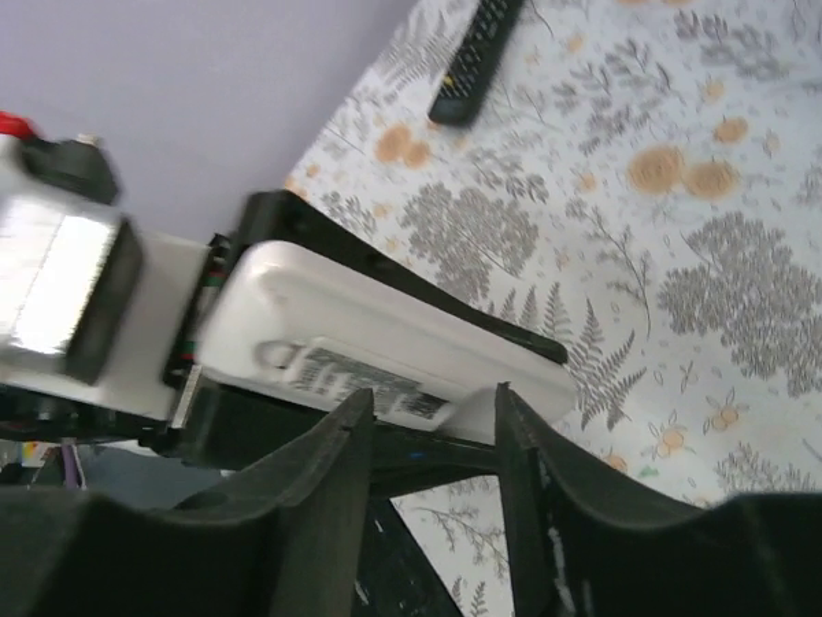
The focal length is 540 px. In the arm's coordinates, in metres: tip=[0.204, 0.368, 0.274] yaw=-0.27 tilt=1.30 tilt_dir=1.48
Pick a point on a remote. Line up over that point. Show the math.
Remote: pixel (463, 87)
Going straight down, the gripper lands at: (651, 482)
Gap right in the image: about -0.110 m
Gap up in the image: about 0.360 m
Image right, in the arm's axes = (cos(yaw), sin(yaw)) = (cos(-0.27), sin(-0.27)) = (0.964, -0.267)
Image up, in the arm's axes = (-sin(yaw), cos(yaw)) = (0.267, 0.964)
Move = gap right * image right + gap up * image up = -0.110 * (0.964, -0.267) + 0.360 * (0.267, 0.964) = (-0.010, 0.376) m
Goal = tip + move = (0.204, 0.368) + (-0.010, 0.376) = (0.194, 0.744) m
Length of the move = sqrt((-0.010)^2 + 0.376^2) = 0.376 m
Lined up to begin with (within 0.02 m)? 0.376 >= 0.02, so no
